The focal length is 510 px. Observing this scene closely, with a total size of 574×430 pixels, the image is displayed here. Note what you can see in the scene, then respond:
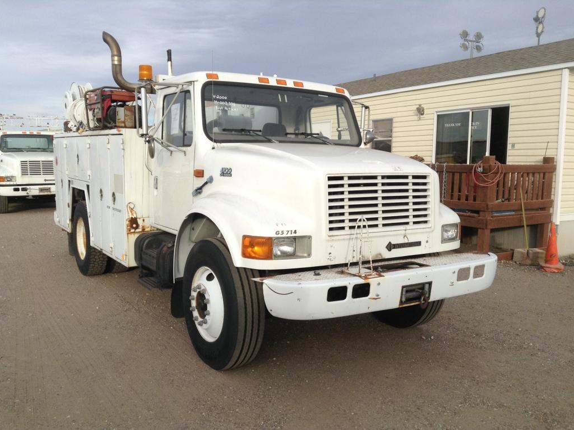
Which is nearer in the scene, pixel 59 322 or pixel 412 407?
pixel 412 407

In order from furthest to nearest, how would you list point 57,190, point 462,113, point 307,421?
point 462,113 → point 57,190 → point 307,421

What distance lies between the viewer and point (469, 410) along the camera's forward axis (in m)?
3.44

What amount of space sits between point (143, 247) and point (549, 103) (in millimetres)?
7531

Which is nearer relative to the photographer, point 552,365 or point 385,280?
point 385,280

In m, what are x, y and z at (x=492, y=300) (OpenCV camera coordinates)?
(2.47, 1.03, 6.07)

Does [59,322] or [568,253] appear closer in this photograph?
[59,322]

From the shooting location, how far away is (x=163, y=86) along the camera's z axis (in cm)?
495

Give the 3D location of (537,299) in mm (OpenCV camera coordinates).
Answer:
(3080, 1037, 6224)

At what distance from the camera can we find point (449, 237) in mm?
4251

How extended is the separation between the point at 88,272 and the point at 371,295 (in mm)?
4823

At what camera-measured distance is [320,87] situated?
5.23 m

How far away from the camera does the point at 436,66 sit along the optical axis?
1299 cm

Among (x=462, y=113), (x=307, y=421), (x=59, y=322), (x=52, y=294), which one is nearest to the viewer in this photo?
(x=307, y=421)

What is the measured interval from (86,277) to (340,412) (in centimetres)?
481

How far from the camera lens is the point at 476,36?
1680cm

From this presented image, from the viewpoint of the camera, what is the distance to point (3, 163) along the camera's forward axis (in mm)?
14542

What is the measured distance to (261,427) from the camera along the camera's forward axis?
3.23m

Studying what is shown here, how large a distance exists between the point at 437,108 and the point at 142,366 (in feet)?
29.4

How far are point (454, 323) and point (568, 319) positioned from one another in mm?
1299

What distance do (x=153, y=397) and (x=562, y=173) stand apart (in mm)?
8170

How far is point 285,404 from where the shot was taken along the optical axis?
3.52 metres

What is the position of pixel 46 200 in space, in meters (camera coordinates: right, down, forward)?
(-7.48, -0.45, 15.71)
